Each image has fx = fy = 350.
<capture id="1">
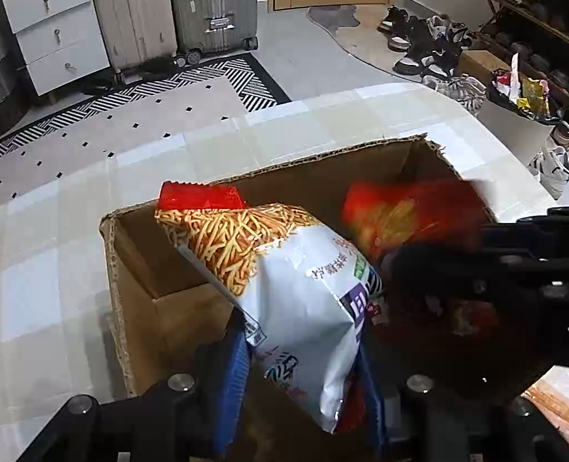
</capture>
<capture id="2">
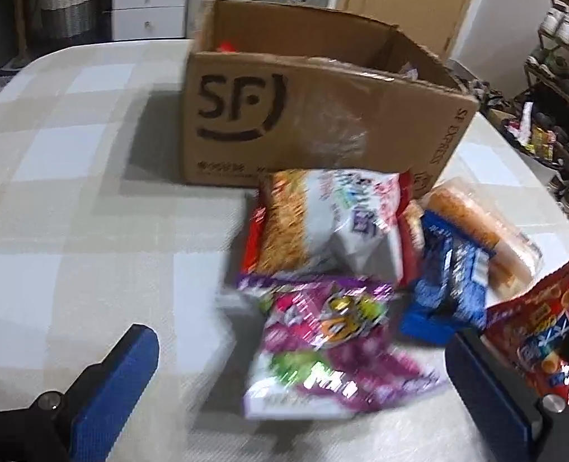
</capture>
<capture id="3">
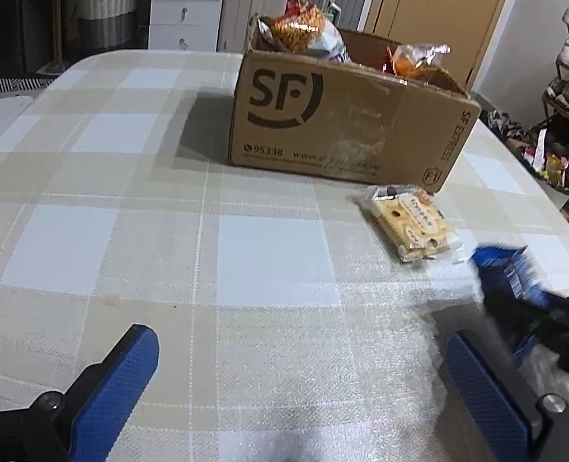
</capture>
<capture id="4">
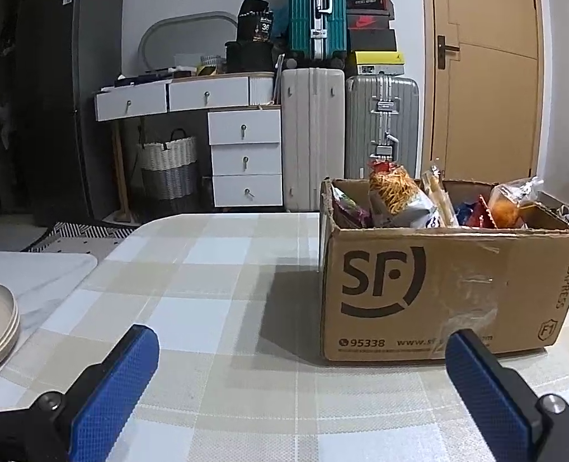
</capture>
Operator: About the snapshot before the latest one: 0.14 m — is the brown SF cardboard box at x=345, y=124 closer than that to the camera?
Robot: no
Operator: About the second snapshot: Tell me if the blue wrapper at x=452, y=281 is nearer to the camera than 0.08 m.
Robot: no
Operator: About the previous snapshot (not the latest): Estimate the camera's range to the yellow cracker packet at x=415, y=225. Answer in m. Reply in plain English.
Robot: Depth: 0.30 m.
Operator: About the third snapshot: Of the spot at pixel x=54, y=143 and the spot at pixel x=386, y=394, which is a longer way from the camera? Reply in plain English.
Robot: the spot at pixel x=54, y=143
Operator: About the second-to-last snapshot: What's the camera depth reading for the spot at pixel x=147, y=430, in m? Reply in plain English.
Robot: It's roughly 0.16 m from the lens.
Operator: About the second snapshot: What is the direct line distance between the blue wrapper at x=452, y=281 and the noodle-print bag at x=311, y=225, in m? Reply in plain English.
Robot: Just about 0.09 m.
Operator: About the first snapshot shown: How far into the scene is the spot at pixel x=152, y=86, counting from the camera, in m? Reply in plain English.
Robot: That's 1.55 m.
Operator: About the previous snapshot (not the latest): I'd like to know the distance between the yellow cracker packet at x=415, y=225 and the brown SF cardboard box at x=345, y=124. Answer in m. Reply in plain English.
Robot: Best guess: 0.11 m.
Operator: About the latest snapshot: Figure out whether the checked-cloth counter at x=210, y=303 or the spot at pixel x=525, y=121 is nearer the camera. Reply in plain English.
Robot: The checked-cloth counter at x=210, y=303 is closer.
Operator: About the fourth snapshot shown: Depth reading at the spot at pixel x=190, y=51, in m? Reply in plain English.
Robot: Somewhere near 2.11 m.
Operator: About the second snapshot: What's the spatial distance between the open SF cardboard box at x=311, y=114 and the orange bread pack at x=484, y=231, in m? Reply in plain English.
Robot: About 0.16 m.
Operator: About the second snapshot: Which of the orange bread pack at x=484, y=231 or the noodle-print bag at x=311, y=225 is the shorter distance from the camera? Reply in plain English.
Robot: The noodle-print bag is closer to the camera.
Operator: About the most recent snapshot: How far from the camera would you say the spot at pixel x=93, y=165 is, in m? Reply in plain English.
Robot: I'd estimate 1.93 m.
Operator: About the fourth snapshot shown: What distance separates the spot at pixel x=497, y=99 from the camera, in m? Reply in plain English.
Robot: It's roughly 2.11 m from the lens.
